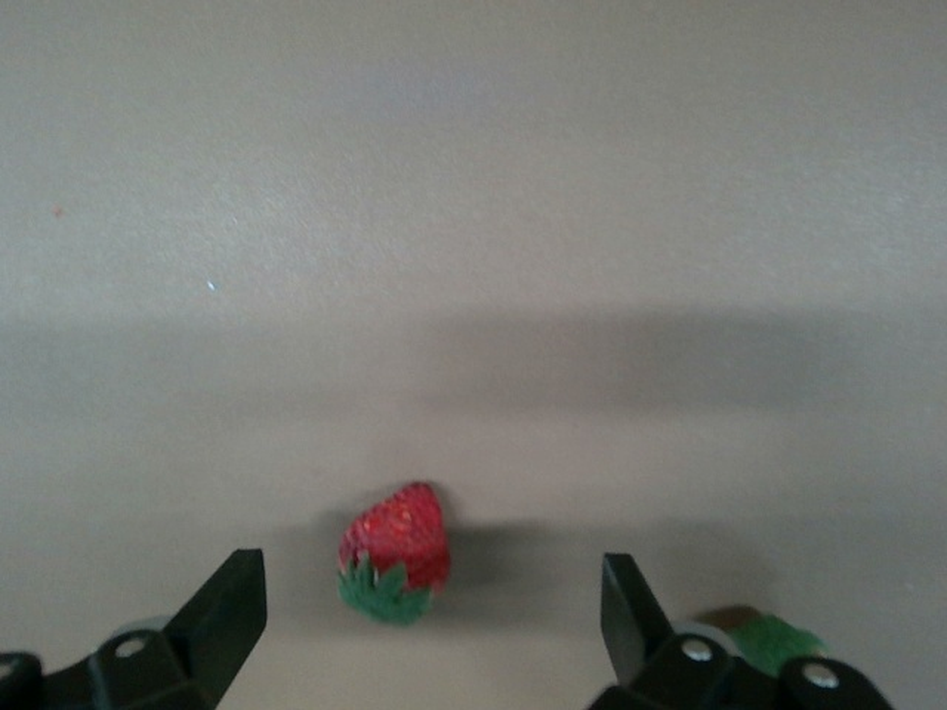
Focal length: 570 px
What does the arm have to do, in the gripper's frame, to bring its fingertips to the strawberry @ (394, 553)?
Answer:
1.2 cm left, 0.7 cm up, 0.6 cm back
